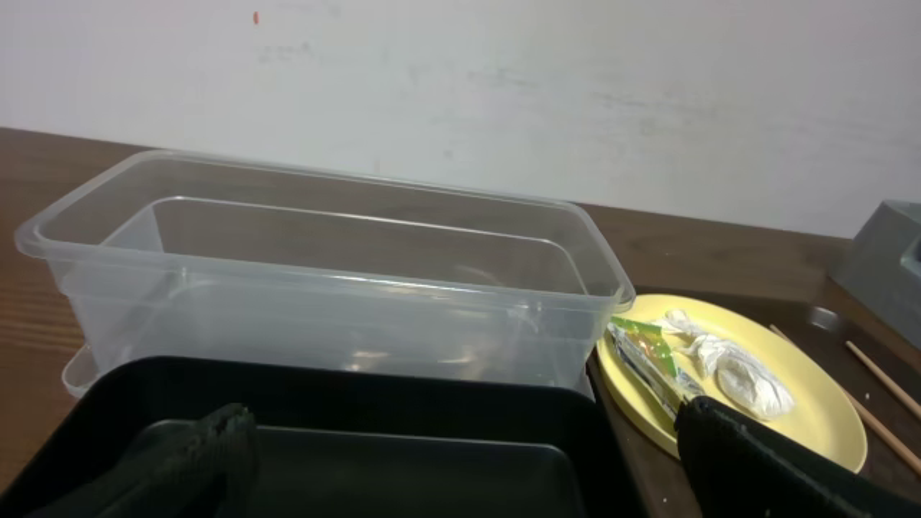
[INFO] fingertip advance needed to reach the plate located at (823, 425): 17.3 centimeters
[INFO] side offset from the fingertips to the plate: 25.6 centimeters to the right
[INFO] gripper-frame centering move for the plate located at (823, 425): 25.6 centimeters to the right / 17.8 centimeters down
